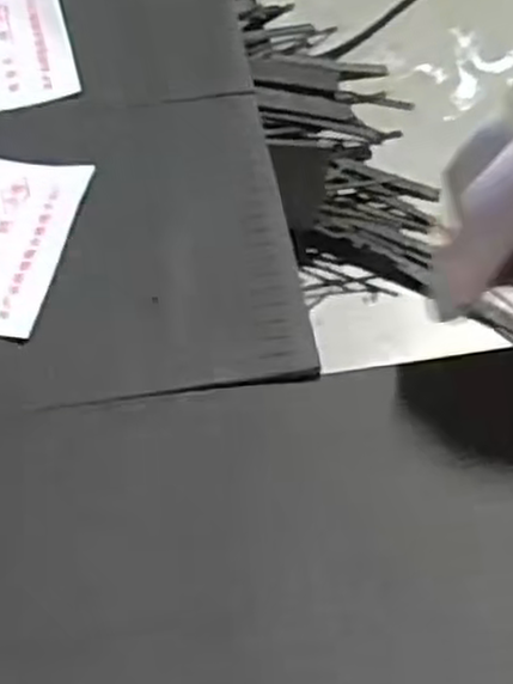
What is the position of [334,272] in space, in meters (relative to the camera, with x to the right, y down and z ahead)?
(0.124, -0.114, 1.458)

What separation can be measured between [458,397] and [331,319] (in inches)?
46.09

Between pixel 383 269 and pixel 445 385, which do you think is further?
pixel 383 269

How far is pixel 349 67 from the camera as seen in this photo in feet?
5.54

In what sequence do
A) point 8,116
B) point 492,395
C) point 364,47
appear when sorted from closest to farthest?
1. point 492,395
2. point 8,116
3. point 364,47

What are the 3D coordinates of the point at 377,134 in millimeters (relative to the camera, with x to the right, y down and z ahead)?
(216, -373, 1603)

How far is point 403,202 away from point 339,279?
0.19 metres

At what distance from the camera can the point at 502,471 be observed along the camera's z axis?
29.4 centimetres

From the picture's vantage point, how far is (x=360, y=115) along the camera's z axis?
5.317ft

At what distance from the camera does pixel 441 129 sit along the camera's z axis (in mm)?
1627

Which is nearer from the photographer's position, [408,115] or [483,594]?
[483,594]

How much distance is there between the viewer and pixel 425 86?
1713mm

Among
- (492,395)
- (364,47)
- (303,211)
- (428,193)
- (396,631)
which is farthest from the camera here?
(364,47)

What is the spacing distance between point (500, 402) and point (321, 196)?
3.815ft

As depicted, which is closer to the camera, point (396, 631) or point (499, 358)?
point (396, 631)

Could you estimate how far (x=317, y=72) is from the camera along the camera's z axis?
165.5 cm

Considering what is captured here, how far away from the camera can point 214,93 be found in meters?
0.37

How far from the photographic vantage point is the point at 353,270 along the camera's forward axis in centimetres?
145.9

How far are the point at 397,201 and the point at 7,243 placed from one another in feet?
4.12

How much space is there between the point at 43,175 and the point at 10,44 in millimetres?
78

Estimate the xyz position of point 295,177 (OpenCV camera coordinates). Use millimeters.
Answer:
(63, -264, 1437)

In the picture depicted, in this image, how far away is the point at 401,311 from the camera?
1.46 m

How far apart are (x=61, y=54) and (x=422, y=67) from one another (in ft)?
4.84
